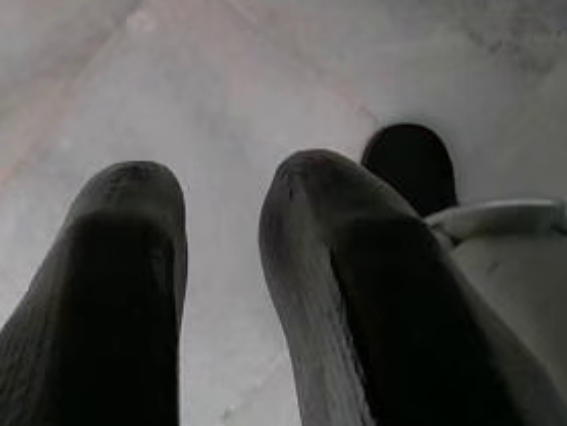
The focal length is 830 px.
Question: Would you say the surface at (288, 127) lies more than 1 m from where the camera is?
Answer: No

